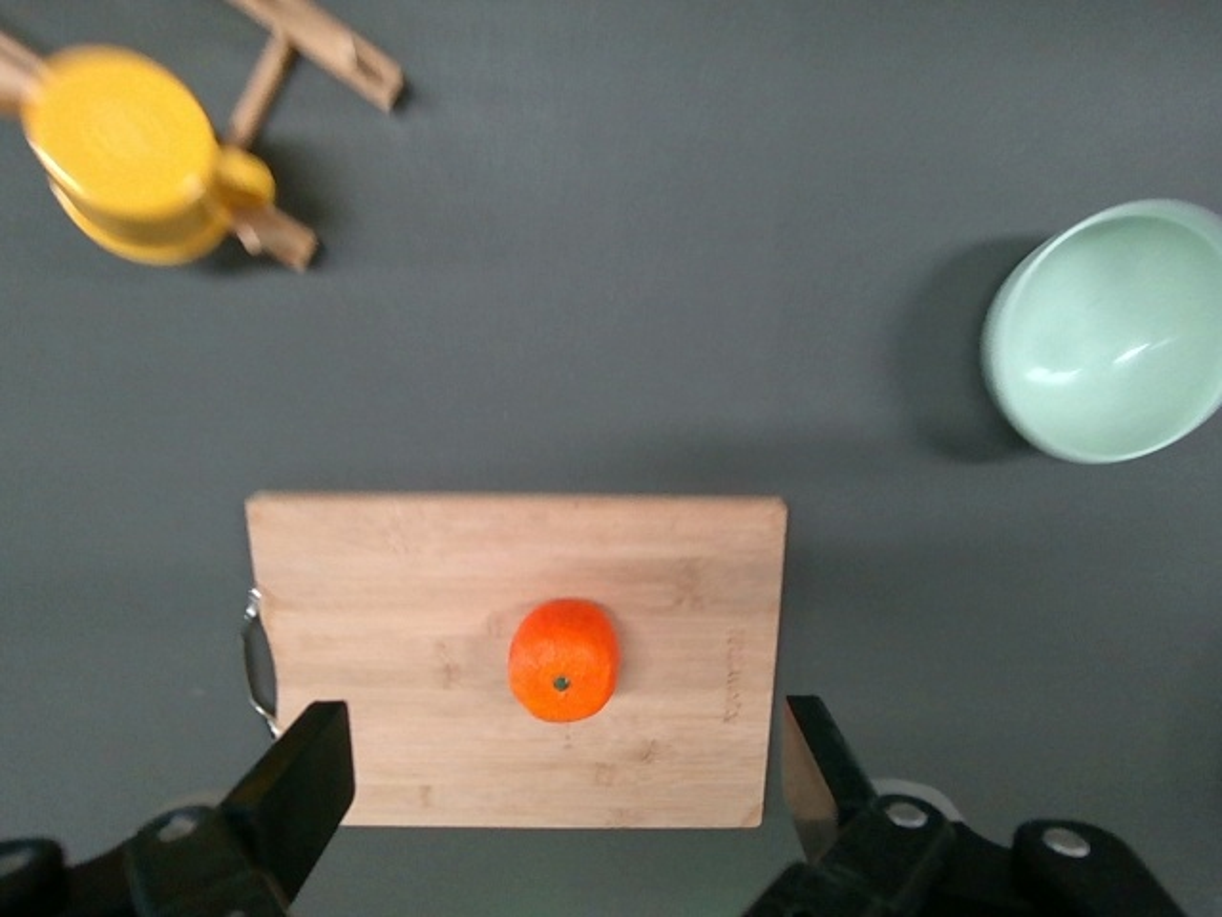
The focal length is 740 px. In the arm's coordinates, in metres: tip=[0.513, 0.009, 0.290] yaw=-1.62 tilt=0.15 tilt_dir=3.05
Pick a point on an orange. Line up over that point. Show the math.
Orange: pixel (564, 660)
Going straight down, the gripper lands at: (603, 451)
Offset right in the picture ≈ -0.022 m
Offset up in the picture ≈ -0.106 m
Picture right, in the arm's axes = (cos(yaw), sin(yaw)) = (cos(-1.62), sin(-1.62)) = (-0.049, -0.999)
Picture up, in the arm's axes = (-sin(yaw), cos(yaw)) = (0.999, -0.049)
Move = offset right × picture right + offset up × picture up = -0.022 × (-0.049, -0.999) + (-0.106) × (0.999, -0.049) = (-0.105, 0.027) m
Target = tip + move = (0.513, 0.009) + (-0.105, 0.027) = (0.408, 0.036) m
Distance to move = √((-0.105)² + 0.027²) = 0.108 m
Lined up before moving (within 0.02 m)? 0.108 ≥ 0.02, so no
